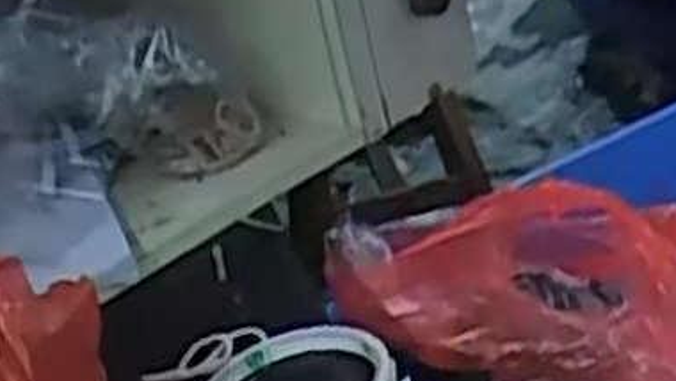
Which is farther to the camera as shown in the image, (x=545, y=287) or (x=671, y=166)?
(x=671, y=166)

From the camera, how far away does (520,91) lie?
7.699 feet

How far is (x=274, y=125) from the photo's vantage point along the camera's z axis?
78.5 cm

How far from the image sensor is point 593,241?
0.816 meters

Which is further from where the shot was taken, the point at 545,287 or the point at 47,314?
the point at 545,287

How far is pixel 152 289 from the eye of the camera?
689mm

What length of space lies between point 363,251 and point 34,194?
183 mm

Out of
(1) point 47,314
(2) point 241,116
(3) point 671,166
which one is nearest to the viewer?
(1) point 47,314

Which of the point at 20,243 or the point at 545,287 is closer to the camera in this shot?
the point at 20,243

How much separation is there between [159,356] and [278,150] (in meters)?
0.196

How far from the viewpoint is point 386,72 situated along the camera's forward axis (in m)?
0.779

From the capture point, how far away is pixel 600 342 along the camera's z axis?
67.8 centimetres

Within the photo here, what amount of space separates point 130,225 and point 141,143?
7.1cm

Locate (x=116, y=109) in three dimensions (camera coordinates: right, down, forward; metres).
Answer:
(-0.118, -0.043, 0.724)

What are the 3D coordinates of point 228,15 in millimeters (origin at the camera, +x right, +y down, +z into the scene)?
(-77, -123, 956)

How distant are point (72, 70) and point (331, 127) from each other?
150 millimetres

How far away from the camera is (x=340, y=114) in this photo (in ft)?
2.548

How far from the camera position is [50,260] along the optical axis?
0.715 metres

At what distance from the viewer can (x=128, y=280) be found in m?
0.703

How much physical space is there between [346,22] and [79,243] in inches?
7.27

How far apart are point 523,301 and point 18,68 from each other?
11.77 inches

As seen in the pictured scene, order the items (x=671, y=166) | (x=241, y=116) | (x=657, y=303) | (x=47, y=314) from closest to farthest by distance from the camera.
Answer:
(x=47, y=314) < (x=657, y=303) < (x=241, y=116) < (x=671, y=166)

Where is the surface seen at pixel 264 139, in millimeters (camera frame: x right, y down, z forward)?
(-43, -29, 782)
